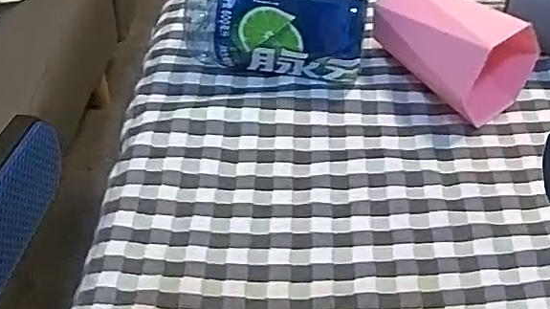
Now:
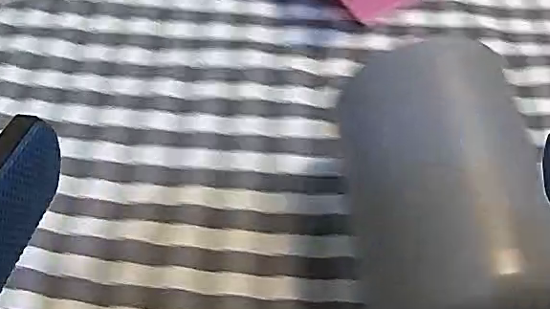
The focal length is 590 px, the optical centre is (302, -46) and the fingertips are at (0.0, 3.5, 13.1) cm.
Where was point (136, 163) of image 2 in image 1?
[307, 263]
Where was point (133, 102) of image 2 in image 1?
[292, 212]
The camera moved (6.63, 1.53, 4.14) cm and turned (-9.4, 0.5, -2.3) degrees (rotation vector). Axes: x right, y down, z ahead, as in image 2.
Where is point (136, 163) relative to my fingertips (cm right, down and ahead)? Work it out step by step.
In image 1: (307, 263)
Lens distortion: too large to triangulate
Depth ≈ 23.3 cm
Right of the camera ≈ -7.1 cm
Down from the camera ≈ 8.9 cm
From the fingertips = (right, down, depth) - fingertips = (-7.1, 8.9, 23.3) - (0.0, 3.5, 13.1) = (-7.1, 5.4, 10.2) cm
Between the fingers? no
